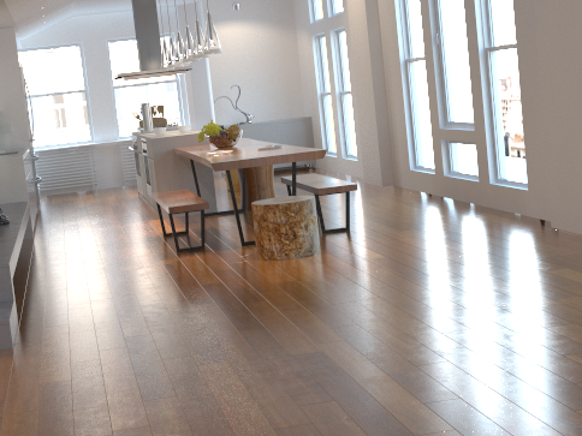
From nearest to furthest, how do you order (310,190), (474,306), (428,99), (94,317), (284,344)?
(284,344) → (474,306) → (94,317) → (310,190) → (428,99)

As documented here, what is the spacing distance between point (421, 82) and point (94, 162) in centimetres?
626

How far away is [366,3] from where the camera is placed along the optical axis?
11.5 meters

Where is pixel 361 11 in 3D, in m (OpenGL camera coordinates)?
(0.76, 2.25, -11.67)

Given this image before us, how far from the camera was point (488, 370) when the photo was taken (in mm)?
4379

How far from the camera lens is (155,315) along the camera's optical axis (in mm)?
6081

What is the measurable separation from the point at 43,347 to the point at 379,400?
7.08 ft

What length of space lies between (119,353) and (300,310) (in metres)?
1.09

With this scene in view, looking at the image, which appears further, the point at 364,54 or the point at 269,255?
the point at 364,54

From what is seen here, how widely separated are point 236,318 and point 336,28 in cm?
804

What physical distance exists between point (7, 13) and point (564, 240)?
6.34 meters

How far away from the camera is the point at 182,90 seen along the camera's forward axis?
15.6m

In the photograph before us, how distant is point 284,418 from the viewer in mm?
3990

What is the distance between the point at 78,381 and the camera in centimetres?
478

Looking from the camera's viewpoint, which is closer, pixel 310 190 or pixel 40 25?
pixel 310 190

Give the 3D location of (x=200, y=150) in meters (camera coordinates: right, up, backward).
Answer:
(-0.84, 0.63, -9.86)

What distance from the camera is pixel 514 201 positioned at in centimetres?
872

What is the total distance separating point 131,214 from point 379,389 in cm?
768

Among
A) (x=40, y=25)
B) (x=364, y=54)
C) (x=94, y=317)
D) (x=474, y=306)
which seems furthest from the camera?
(x=40, y=25)

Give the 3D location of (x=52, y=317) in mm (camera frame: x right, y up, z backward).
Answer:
(-1427, -598, -6297)

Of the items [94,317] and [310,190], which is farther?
[310,190]

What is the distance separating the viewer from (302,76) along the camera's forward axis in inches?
603

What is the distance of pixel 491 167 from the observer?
30.0 feet
